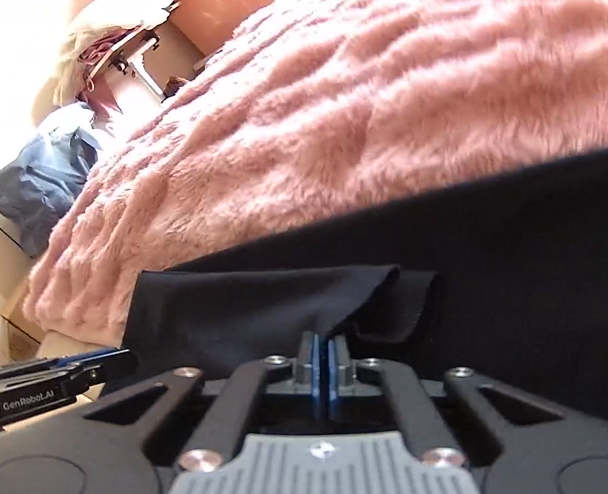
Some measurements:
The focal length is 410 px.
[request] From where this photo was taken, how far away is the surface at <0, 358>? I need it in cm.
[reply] 109.7 cm
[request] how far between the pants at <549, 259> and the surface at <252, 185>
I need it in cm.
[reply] 19.3 cm
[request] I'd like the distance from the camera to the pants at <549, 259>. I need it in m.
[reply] 0.142 m
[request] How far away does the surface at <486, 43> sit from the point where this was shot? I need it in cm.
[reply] 21.1 cm
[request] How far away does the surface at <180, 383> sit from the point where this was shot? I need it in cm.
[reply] 8.3 cm
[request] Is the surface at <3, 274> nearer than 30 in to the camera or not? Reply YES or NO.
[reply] NO
